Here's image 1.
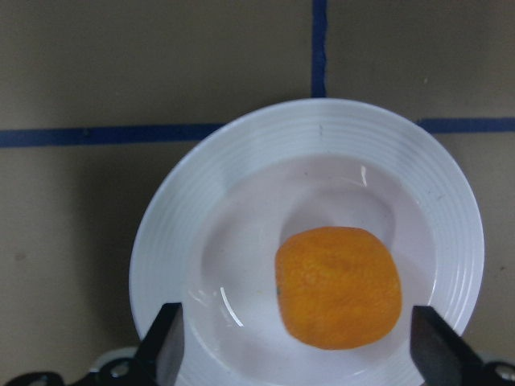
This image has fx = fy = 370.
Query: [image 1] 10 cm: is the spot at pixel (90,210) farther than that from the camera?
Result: Yep
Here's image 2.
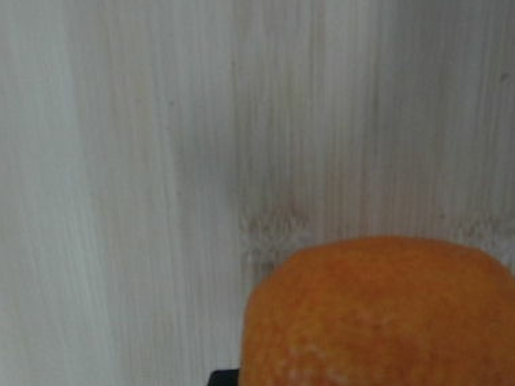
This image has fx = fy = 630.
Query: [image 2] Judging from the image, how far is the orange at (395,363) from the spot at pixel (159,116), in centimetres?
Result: The distance is about 8.4 cm.
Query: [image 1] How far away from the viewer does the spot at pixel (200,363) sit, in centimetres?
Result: Close to 23.6 cm.
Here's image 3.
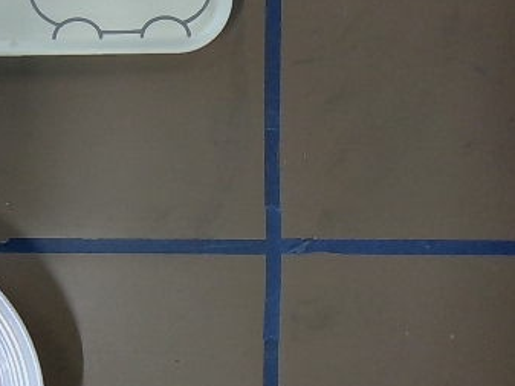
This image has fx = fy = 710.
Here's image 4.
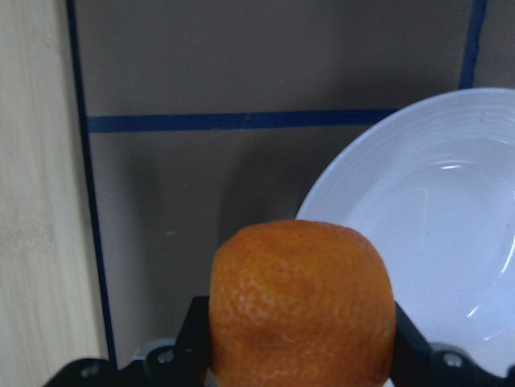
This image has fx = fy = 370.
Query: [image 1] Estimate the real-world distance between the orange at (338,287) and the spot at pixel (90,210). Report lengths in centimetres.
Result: Just about 15.4 cm.
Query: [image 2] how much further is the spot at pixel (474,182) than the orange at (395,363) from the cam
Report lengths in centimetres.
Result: That's about 4.6 cm.
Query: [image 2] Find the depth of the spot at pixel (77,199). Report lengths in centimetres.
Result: That's 17.2 cm.
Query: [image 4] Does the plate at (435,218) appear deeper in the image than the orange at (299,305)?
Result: Yep
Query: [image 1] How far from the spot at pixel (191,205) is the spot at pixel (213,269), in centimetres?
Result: 5.1 cm or so.
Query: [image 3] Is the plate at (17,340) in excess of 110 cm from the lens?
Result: Nope
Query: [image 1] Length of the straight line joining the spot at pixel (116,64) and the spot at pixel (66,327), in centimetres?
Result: That's roughly 17.3 cm.
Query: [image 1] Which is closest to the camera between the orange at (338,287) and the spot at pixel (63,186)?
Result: The orange at (338,287) is nearer the lens.
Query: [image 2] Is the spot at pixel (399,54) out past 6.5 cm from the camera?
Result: Yep
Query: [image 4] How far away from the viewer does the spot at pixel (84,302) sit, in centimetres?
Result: I'd estimate 24.7 cm.
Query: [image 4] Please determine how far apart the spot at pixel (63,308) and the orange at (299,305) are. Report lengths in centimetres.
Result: It comes to 19.8 cm.
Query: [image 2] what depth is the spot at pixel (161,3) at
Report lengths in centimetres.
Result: That's 14.9 cm.
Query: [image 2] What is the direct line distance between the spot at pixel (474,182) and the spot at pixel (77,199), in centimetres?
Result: Best guess: 10.4 cm.
